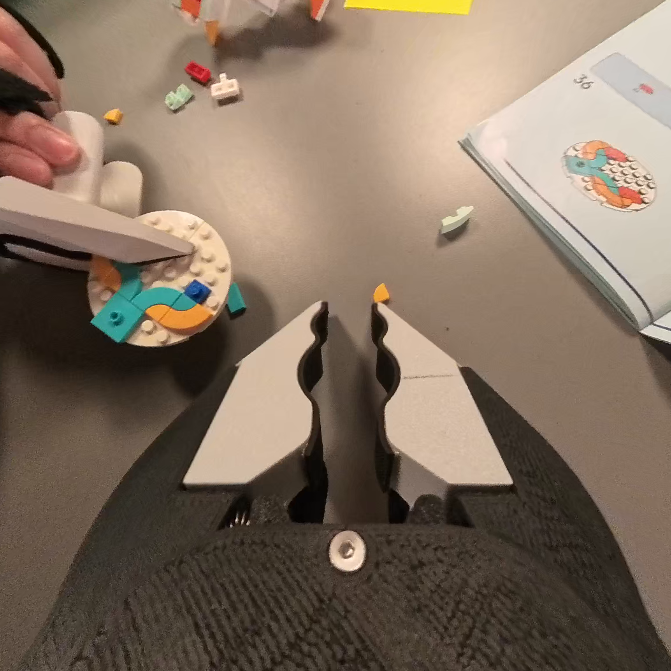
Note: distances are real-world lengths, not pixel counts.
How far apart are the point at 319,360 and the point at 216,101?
0.194m

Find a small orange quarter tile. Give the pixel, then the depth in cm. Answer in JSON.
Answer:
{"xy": [381, 292], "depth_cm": 15.4}

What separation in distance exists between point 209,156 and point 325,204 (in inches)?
3.22

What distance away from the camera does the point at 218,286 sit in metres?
0.142

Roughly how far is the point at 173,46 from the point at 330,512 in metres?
0.305

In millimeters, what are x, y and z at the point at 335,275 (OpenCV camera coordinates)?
(1, -31, 163)

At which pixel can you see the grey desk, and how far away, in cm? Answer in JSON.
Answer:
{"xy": [341, 162], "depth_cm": 17.6}

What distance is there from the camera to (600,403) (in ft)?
0.422

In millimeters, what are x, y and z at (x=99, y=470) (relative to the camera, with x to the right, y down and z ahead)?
(-118, 68, 166)

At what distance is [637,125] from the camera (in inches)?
5.66

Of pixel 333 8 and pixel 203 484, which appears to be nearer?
pixel 203 484

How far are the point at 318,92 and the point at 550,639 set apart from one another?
0.240 m

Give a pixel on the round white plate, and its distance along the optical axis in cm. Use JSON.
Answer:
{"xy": [203, 251], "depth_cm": 14.3}

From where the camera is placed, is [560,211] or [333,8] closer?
[560,211]

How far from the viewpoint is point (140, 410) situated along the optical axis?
16.8cm

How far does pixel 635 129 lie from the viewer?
14.4 centimetres

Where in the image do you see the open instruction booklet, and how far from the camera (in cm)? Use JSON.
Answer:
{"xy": [608, 154], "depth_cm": 14.4}

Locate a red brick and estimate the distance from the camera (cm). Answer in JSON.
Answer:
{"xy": [197, 71], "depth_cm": 20.2}

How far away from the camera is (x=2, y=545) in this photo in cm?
16.7

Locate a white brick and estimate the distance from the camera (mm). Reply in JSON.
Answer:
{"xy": [224, 87], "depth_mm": 195}

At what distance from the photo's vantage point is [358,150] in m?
0.175

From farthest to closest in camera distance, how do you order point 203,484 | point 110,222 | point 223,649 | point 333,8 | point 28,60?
point 333,8
point 28,60
point 110,222
point 203,484
point 223,649

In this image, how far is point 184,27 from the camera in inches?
8.61
